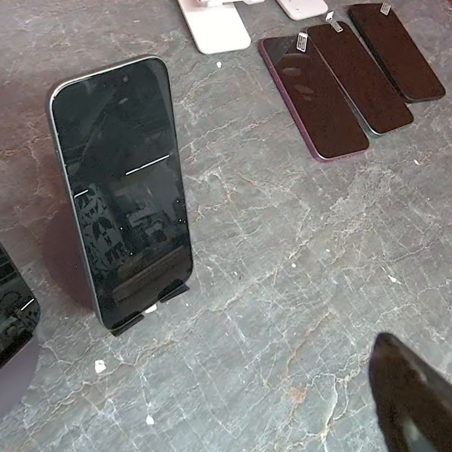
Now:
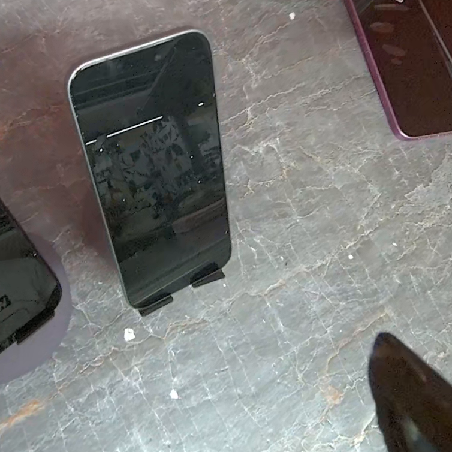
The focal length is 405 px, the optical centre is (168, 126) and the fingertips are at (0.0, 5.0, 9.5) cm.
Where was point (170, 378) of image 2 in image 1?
[144, 404]
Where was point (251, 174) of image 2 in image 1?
[200, 200]
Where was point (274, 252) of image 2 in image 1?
[228, 269]
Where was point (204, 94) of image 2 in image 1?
[165, 113]
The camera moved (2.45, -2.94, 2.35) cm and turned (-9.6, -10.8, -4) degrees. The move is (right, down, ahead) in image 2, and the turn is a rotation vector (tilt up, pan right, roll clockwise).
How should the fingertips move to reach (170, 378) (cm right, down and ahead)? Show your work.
Match in image 1: (144, 404)
Lens distortion: small
Without the rotation = (144, 404) rotated by (9.6, 10.8, 4) degrees = (204, 315)
Shift in y = 315 - 378 = -63 px
Pixels from centre = 315 - 126 = 189 px
Depth = (focal length · move down - pixels from centre · move ahead) / shift = (405 · (-2.94) - 189 · 2.35) / (-63) = (-1190.7 - 444.15) / (-63) = -1634.85 / (-63) = 25.9 cm
Right of the camera ≈ 0.1 cm
Down from the camera ≈ 15.1 cm
From the fingertips = (right, down, depth) - fingertips = (0.1, 15.1, 25.9) - (0.0, 5.0, 9.5) = (0.1, 10.1, 16.4) cm
Between the fingers? no
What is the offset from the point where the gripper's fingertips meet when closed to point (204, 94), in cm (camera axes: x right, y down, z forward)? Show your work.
Match in image 1: (165, 113)
Lens distortion: small
Without the rotation = (165, 113) rotated by (9.6, 10.8, 4) degrees = (246, 46)
Shift in y = 46 - 94 = -48 px
Pixels from centre = 46 - 126 = -80 px
Depth = (focal length · move down - pixels from centre · move ahead) / shift = (405 · (-2.94) - (-80) · 2.35) / (-48) = (-1190.7 - (-188)) / (-48) = -1002.7 / (-48) = 20.9 cm
Right of the camera = (x - centre x) · depth / focal length = (204 - 168) · 20.9 / 405 = 1.9 cm
Down from the camera = (y - centre y) · depth / focal length = (94 - 126) · 20.9 / 405 = -1.7 cm
From the fingertips = (right, down, depth) - fingertips = (1.9, -1.7, 20.9) - (0.0, 5.0, 9.5) = (1.9, -6.7, 11.4) cm
Between the fingers? no
